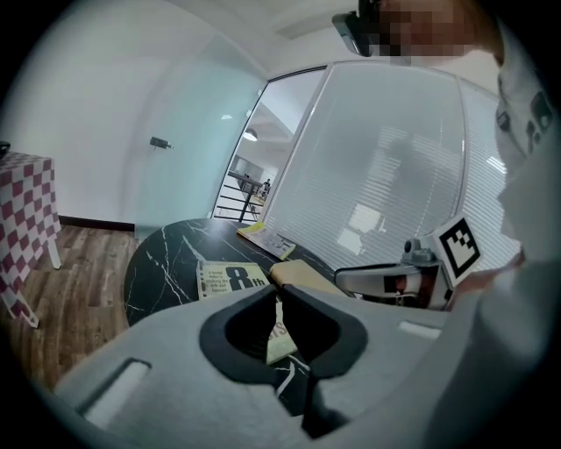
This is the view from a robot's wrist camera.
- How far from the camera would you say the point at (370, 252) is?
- Roughly 62.0 centimeters
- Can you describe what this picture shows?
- A wide-angle view over a gripper shows books on a dark, white-veined round table, with a frosted glass door, window blinds, a checkered cloth and a person's arm around it.
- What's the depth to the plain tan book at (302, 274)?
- Roughly 42.4 centimeters
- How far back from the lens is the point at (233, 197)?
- Roughly 209.5 centimeters
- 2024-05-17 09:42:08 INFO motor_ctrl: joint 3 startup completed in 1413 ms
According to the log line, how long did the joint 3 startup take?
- 1413 ms
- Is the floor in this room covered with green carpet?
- No, it looks like wood.
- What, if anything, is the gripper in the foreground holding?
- Nothing, it appears empty.
